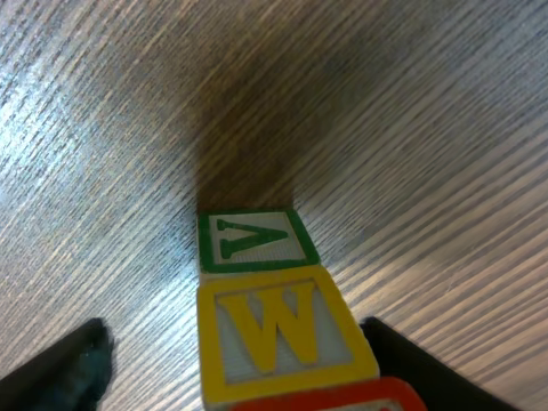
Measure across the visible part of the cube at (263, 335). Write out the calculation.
Physical size ~ 3.0 cm
Edges: (200, 348), (352, 317)
Size in pixels = sqrt((352 - 200)**2 + (348 - 317)**2) = 155 px
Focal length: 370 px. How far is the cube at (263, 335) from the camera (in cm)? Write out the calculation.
Depth = focal length * physical size / size in pixels = 370 * 3.0 / 155 = 7.2 cm
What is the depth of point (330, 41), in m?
0.091
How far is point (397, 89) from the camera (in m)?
0.099
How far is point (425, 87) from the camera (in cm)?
10.0
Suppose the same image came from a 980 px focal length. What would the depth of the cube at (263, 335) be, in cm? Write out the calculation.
Depth = focal length * physical size / size in pixels = 980 * 3.0 / 155 = 19.0 cm
